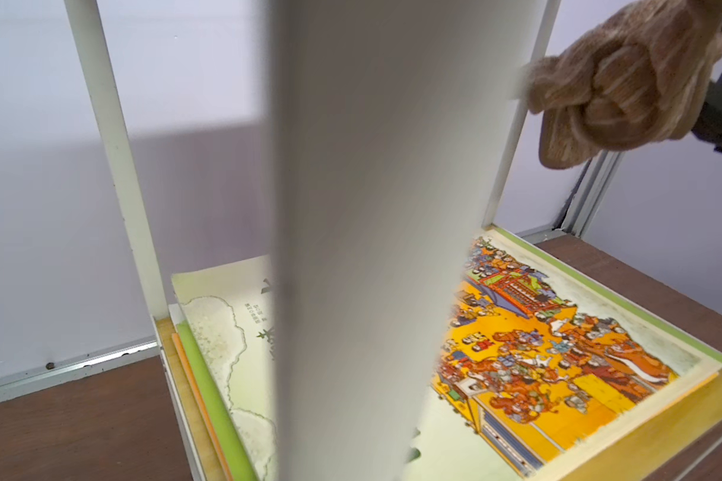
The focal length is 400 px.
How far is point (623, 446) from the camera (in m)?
0.18
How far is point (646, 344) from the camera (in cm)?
21.8
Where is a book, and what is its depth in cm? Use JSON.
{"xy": [554, 367], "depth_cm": 20.4}
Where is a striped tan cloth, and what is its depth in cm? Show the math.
Position in the image: (618, 93)
Opposite edges: (614, 14), (664, 139)
Size in pixels = √((664 - 614)² + (139 - 14)²) = 135 px
Real size ≈ 8.1 cm
Depth = focal length × real size / size in pixels = 400 × 8.1 / 135 = 24.0 cm
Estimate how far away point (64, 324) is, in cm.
44.2
